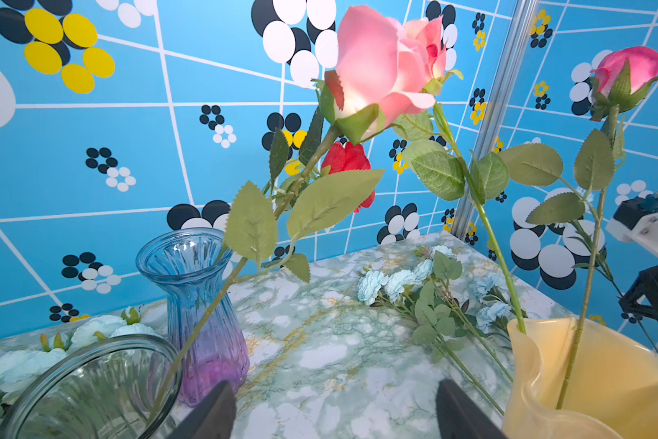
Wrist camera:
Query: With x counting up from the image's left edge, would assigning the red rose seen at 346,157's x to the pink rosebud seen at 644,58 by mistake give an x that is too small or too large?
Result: too small
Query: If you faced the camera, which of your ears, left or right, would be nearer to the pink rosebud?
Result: left
